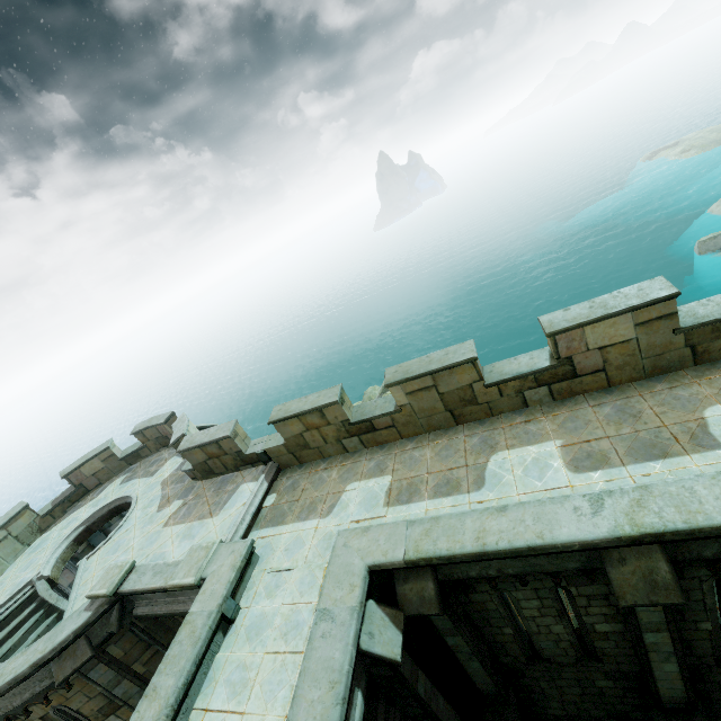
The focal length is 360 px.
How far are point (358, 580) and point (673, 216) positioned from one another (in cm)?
7729

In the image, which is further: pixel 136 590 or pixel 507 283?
pixel 507 283

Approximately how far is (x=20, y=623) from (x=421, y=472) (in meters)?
14.0

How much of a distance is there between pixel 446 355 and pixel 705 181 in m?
75.2

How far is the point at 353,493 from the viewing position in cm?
896

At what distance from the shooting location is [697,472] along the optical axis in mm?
5652

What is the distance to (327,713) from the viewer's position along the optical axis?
4762mm

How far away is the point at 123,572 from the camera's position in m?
9.50

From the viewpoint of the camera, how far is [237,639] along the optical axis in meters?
7.05

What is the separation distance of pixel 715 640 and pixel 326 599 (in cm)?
666

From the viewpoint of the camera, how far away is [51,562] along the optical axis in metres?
13.0

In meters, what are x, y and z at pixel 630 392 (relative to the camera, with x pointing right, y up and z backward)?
(5.66, -0.67, -7.57)

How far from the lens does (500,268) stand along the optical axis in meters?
77.0

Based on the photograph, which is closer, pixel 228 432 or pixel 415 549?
pixel 415 549

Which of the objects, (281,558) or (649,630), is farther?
(281,558)

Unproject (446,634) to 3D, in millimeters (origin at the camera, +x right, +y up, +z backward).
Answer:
(1638, -5214, -6852)

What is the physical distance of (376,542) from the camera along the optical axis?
6.67 m

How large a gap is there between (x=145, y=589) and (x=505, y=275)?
78.2 metres

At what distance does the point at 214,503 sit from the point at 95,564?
433 cm

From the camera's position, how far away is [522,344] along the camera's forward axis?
185 feet

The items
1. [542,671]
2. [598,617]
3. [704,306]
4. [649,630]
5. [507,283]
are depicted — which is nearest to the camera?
[649,630]

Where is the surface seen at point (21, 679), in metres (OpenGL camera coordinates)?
(-8.05, -7.59, -8.57)

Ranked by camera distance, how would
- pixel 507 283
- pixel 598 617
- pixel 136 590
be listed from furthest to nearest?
pixel 507 283
pixel 136 590
pixel 598 617
